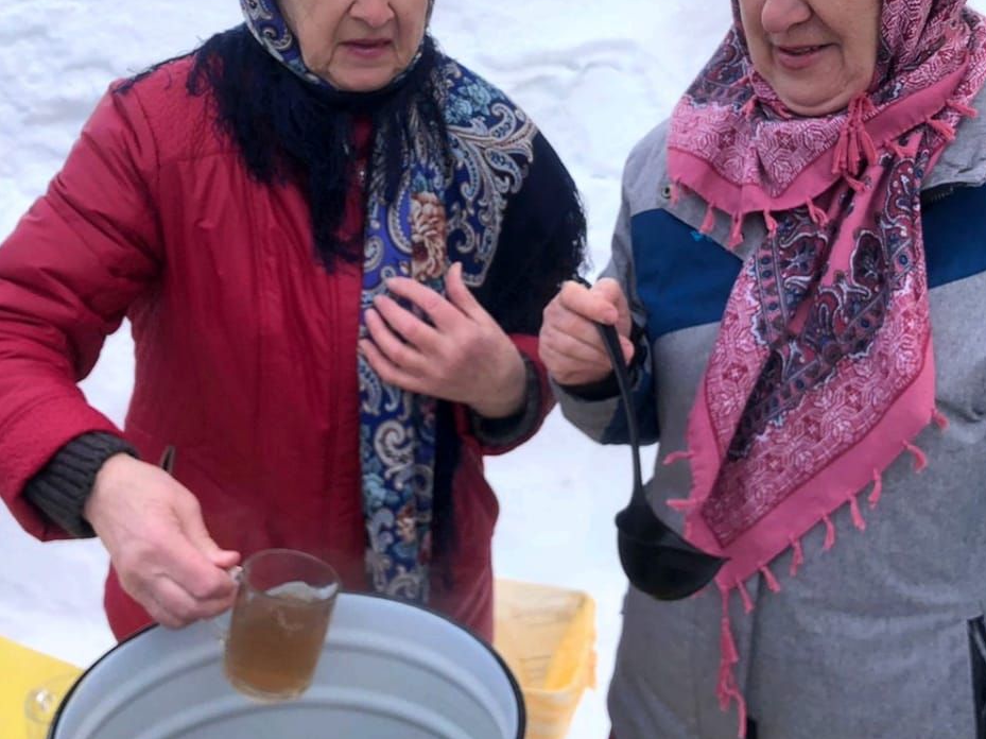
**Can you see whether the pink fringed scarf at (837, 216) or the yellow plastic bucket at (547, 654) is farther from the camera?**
the yellow plastic bucket

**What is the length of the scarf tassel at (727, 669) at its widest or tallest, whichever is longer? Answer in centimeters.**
9.4 centimeters

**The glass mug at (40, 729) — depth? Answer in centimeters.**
116.8 centimeters

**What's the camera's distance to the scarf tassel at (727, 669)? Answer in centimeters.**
109.9 centimeters

